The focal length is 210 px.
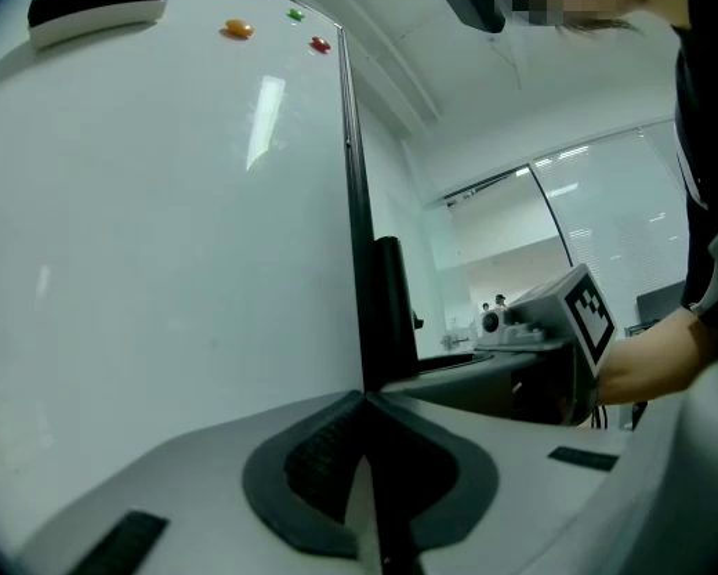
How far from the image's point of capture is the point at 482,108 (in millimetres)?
1622

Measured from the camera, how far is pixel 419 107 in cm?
189.6

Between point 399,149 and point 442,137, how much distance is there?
0.54 metres

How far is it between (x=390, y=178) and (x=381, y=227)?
26.92 inches

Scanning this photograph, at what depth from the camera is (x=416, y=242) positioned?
5.805 ft

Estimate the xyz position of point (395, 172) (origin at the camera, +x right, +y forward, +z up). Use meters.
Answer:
(0.356, 1.868, 1.142)

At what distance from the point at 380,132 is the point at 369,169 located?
0.93m

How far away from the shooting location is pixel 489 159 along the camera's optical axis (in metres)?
1.61

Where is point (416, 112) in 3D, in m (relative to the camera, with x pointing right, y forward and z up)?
(0.667, 1.968, 2.081)

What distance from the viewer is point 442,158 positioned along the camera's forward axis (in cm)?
193.0

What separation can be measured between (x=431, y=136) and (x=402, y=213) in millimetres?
1265

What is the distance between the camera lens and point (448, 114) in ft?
6.17

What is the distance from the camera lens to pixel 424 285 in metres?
1.66

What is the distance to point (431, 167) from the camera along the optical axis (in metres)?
2.00

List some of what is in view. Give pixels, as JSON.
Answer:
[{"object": "whiteboard", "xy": [148, 224]}, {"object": "black eraser", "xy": [98, 3]}]
